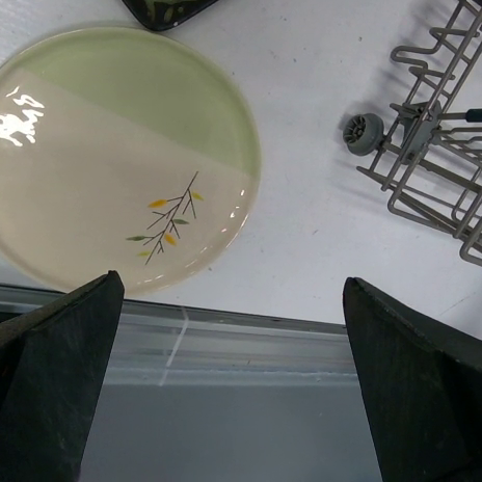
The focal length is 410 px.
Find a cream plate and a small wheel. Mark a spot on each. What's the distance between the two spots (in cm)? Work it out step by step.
Cream plate: pixel (111, 157), depth: about 29.2 cm
Small wheel: pixel (364, 131), depth: about 33.0 cm
Difference across the image: about 19.5 cm
Depth difference = 33.0 - 29.2 = 3.8 cm
Straight-line distance = sqrt(difference across the image^2 + depth difference^2) = sqrt(19.5^2 + 3.8^2) = 19.9 cm
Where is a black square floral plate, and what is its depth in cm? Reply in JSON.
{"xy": [160, 4], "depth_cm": 24.3}
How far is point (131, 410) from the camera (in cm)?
43.8
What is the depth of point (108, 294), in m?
0.14
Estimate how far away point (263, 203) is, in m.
0.37
